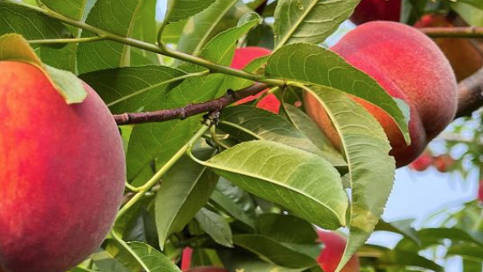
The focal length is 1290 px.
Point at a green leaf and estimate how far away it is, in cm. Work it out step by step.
Position in the image: (360, 165)
Endpoints: (348, 96), (366, 240)
Size in the image = sqrt((366 - 348)^2 + (240 - 96)^2) = 145 px
Actual size: about 5.5 cm
Distance from the camera = focal length * actual size / size in the image = 1290 * 5.5 / 145 = 48.9 cm
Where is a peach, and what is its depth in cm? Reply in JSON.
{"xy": [8, 181], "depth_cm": 40.8}
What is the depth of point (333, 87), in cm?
51.4
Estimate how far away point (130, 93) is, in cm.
52.8
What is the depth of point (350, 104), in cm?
51.6
